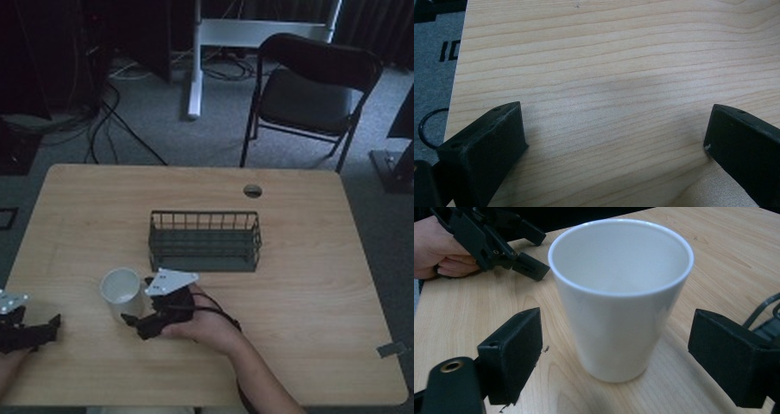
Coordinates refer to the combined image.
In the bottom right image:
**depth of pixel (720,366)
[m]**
0.077 meters

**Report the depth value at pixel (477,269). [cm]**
26.0 centimeters

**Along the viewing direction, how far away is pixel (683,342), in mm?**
175 millimeters

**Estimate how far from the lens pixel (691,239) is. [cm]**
30.1 centimeters

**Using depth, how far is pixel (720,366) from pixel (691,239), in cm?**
28.2 centimeters

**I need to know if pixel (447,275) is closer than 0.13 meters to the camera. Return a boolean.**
False

